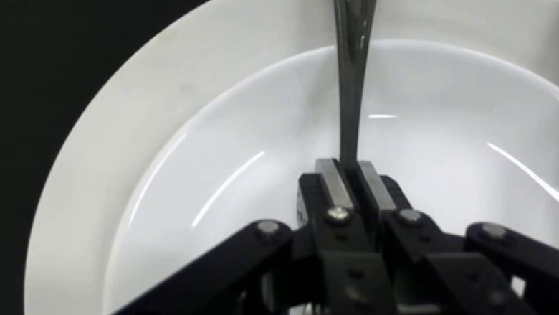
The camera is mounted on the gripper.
Of the spot at pixel (56, 93) and the spot at pixel (504, 288), which is a longer way from the camera? Answer in JSON. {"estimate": "spot at pixel (56, 93)"}
Tell me the distance between the camera and the spot at pixel (297, 74). In m, please. Answer in JSON. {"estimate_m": 0.167}
Between the spot at pixel (56, 93) and the spot at pixel (504, 288), what's the distance? In m, please. Answer in JSON. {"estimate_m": 0.159}
If I'm looking through this camera, how far away is the spot at pixel (183, 135)? In m, please. Answer in JSON. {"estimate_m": 0.168}
What's the distance to the spot at pixel (201, 166) from the camera position? In m, please. Answer in JSON. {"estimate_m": 0.173}
